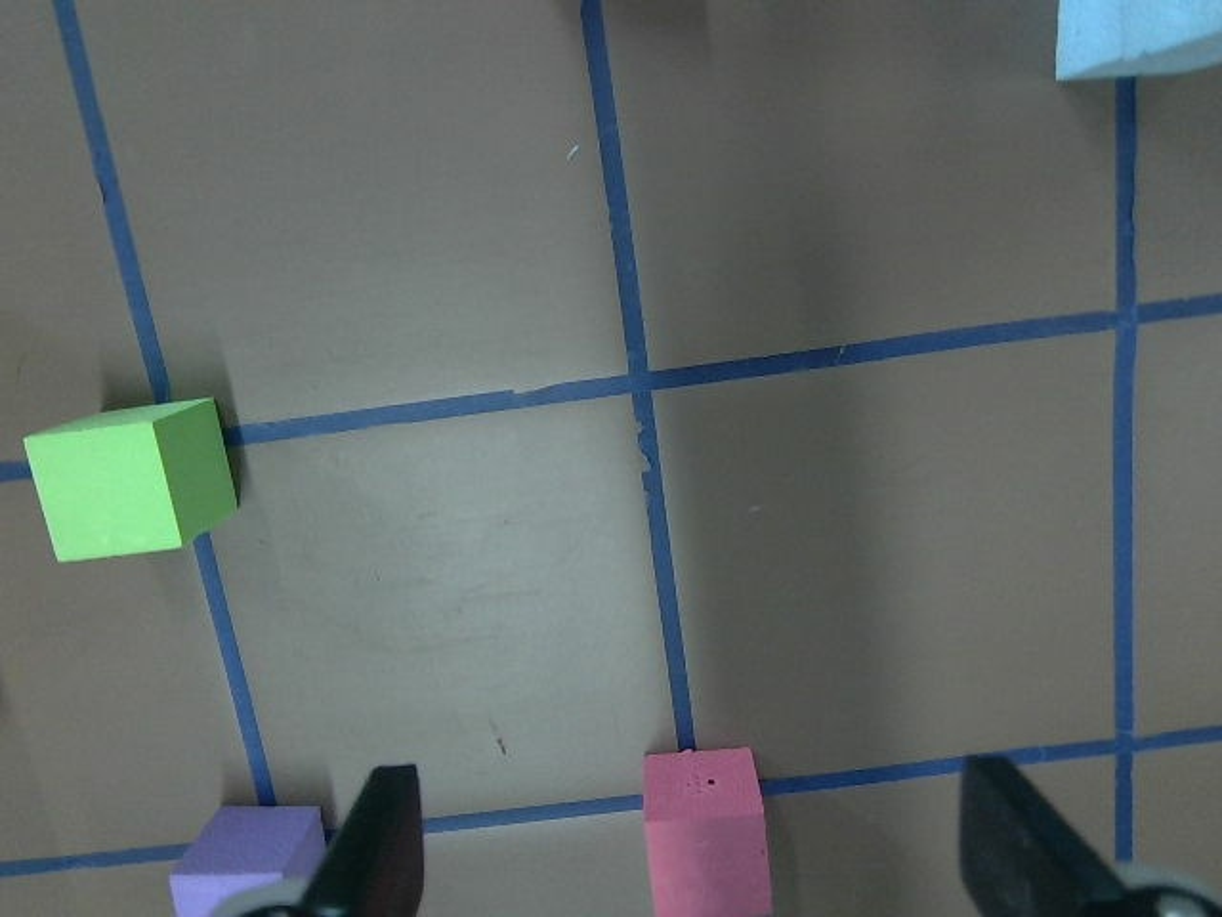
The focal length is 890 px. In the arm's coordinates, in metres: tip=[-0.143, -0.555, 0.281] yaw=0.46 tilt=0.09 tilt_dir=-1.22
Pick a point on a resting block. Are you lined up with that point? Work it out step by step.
Resting block: at (707, 841)
Going straight down, the gripper lands at: (649, 456)
Error right in the picture ≈ 0.024 m
Error up in the picture ≈ -0.187 m
Picture right, in the arm's axes = (cos(yaw), sin(yaw)) = (cos(0.46), sin(0.46)) = (0.896, 0.444)
Picture up, in the arm's axes = (-sin(yaw), cos(yaw)) = (-0.444, 0.896)
Move = error right * picture right + error up * picture up = 0.024 * (0.896, 0.444) + (-0.187) * (-0.444, 0.896) = (0.105, -0.157) m
Target = tip + move = (-0.143, -0.555) + (0.105, -0.157) = (-0.038, -0.712) m
Distance to move = sqrt(0.105^2 + (-0.157)^2) = 0.189 m
Lined up (within 0.02 m)? 0.189 >= 0.02, so no
